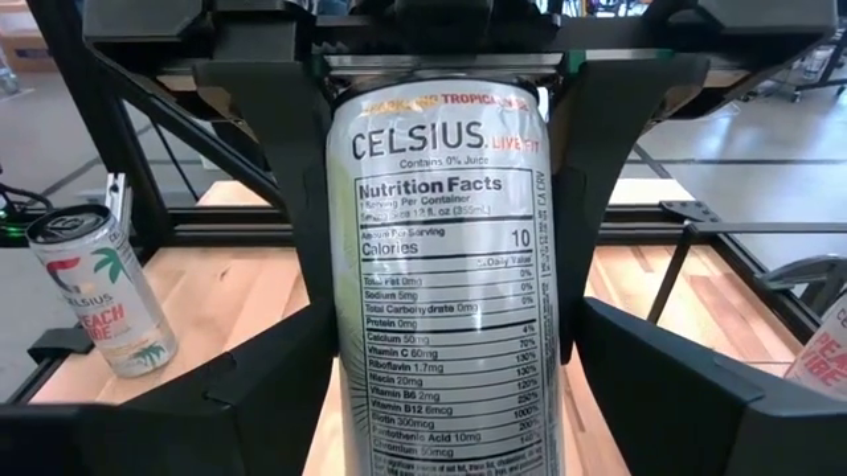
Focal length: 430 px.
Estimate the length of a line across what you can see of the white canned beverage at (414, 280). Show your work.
Actual size ~ 5.1 cm
Endpoints: (336, 285), (555, 273)
Size in pixels = sqrt((555 - 336)**2 + (285 - 273)**2) = 219 px
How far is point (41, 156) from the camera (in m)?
2.513
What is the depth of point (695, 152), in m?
2.746
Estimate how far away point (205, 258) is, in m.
0.544
